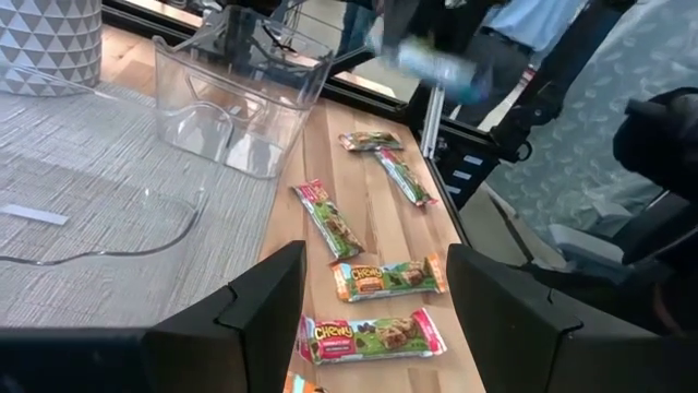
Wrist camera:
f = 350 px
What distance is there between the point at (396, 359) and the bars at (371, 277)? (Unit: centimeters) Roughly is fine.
It's about 8 cm.
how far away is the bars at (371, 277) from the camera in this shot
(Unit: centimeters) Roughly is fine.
Depth: 35 cm.
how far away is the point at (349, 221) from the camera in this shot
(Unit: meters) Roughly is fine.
I'd say 0.43 m.
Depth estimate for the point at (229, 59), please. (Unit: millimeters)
585 mm from the camera.
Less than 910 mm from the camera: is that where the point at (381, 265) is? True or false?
True
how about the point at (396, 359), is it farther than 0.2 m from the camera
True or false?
True
